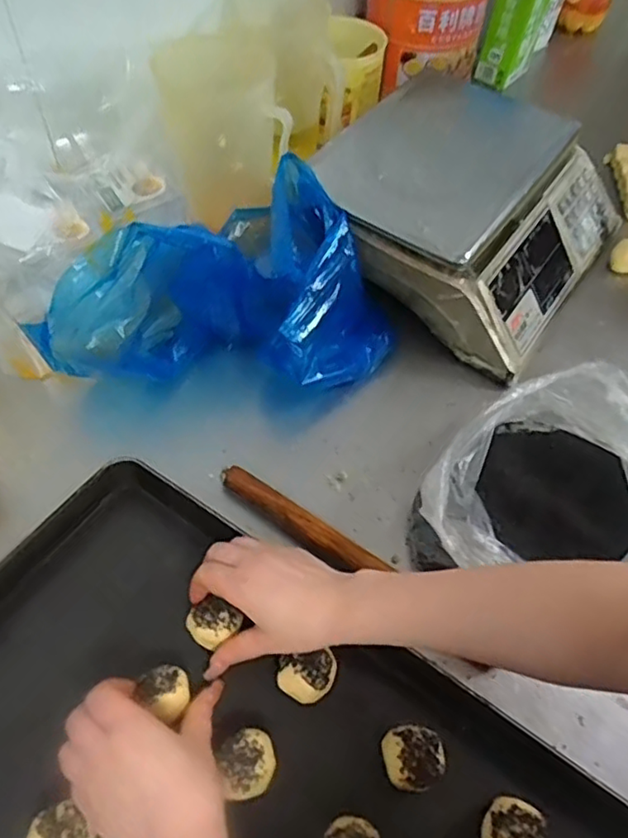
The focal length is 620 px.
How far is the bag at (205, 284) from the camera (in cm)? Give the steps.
Opposite edges: (19, 327), (389, 327)
Actual size ~ 39.2 cm
Size in pixels = 389 - 19 = 370 px
Distance from the camera = focal length * actual size / size in pixels = 620 * 39.2 / 370 = 65.7 cm
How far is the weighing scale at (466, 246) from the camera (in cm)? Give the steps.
Opposite edges: (369, 110), (573, 289)
Actual size ~ 33.2 cm
Size in pixels = sqrt((573 - 369)**2 + (289 - 110)**2) = 271 px
Distance from the camera = focal length * actual size / size in pixels = 620 * 33.2 / 271 = 76.0 cm
